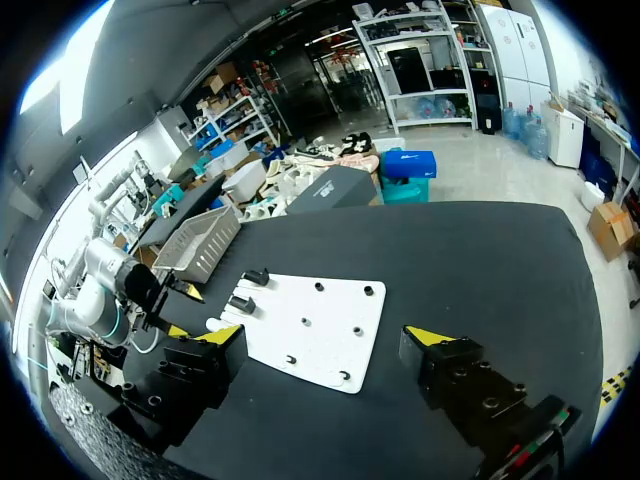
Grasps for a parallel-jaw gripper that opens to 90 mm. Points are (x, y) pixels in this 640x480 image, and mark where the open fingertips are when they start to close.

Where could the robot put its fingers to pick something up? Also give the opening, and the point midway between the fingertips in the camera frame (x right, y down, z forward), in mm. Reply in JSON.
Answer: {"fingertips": [[238, 320], [252, 293]], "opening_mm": 58, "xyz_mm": [-144, 102, 356]}

